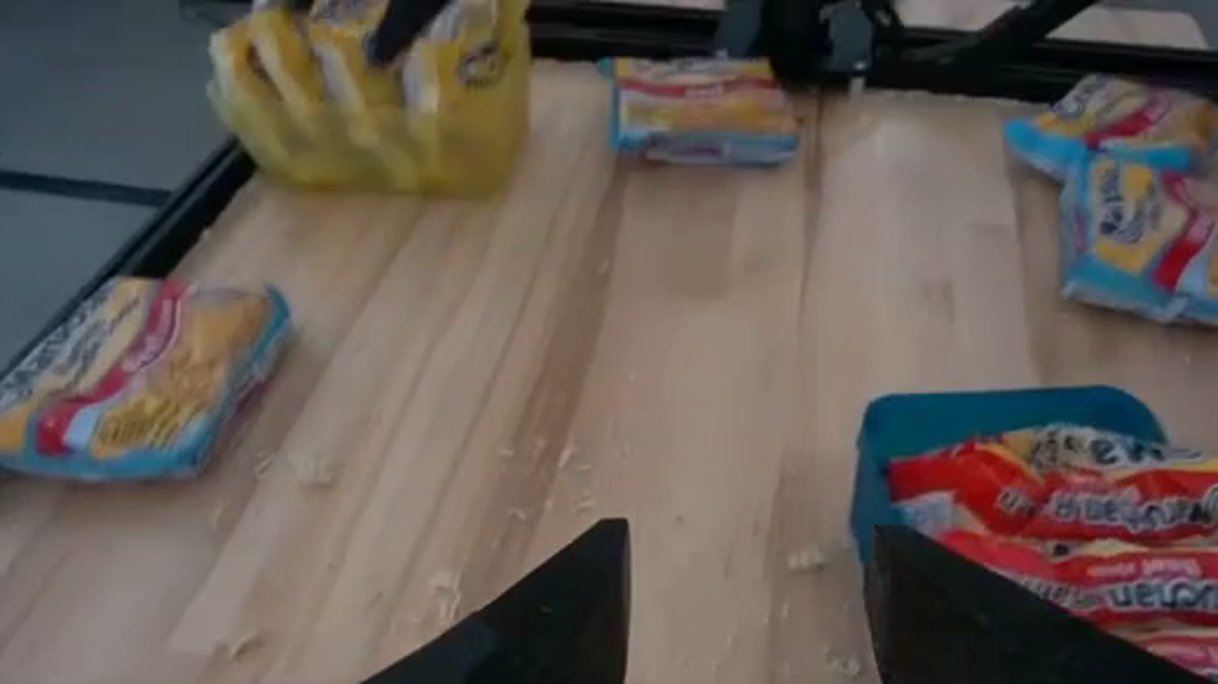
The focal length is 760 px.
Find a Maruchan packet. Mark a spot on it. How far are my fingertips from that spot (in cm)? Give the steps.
Where the fingertips would meet: at (759, 563), depth ~ 11.0 cm
Maruchan packet: at (1123, 584), depth ~ 23.2 cm
Ahead = object depth - fingertip depth = 23.2 - 11.0 = 12.2 cm
Right of the fingertips ~ 12.4 cm
Down from the fingertips ~ 2.8 cm
Distance = sqrt(ahead**2 + right**2 + down**2) = sqrt(12.2**2 + 12.4**2 + 2.8**2) = 17.6 cm
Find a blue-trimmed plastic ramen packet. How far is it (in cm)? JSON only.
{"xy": [118, 399], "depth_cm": 35.6}
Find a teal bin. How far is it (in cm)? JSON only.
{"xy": [909, 422], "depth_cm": 32.3}
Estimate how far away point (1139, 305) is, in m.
0.439
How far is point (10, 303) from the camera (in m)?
1.777
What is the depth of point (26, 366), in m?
0.374
